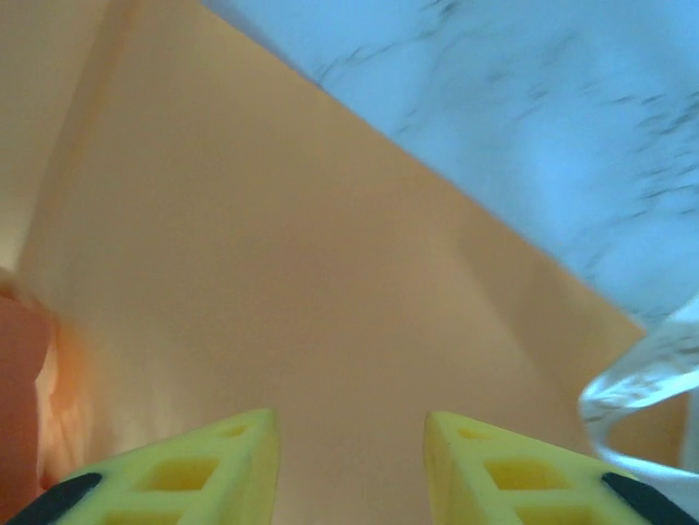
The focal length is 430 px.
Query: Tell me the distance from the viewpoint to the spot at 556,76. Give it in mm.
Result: It's roughly 140 millimetres from the lens.
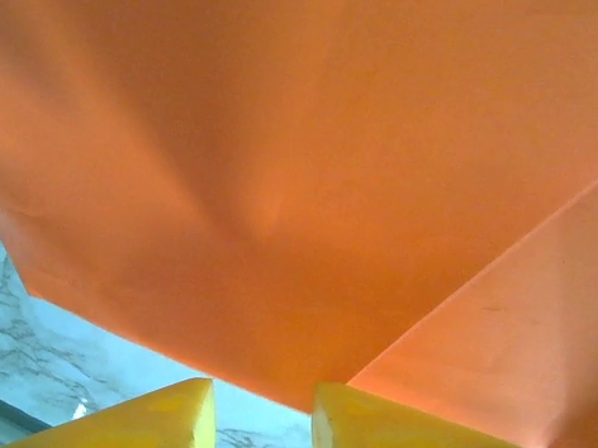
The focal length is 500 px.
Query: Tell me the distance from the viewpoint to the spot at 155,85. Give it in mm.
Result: It's roughly 105 millimetres from the lens.
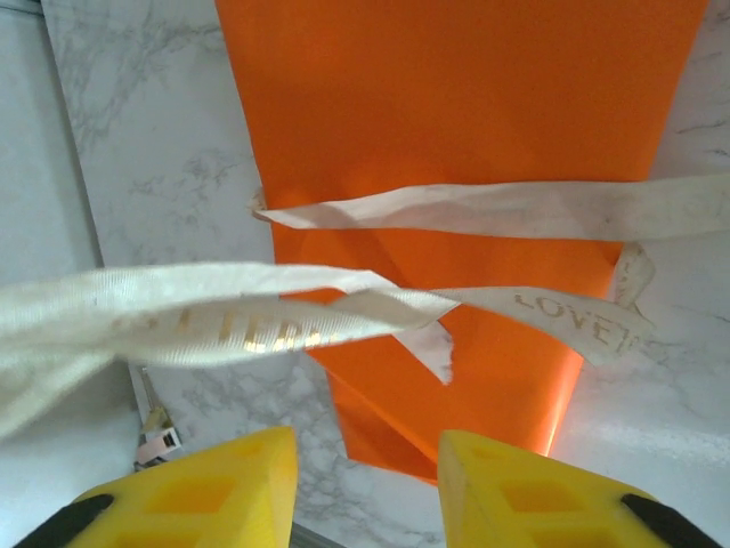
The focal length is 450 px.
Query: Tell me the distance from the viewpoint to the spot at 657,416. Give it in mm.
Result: It's roughly 216 millimetres from the lens.
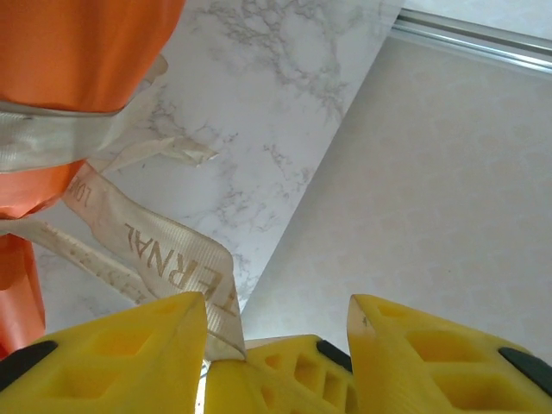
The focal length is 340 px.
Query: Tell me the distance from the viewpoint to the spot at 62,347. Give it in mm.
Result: It's roughly 64 millimetres from the lens.
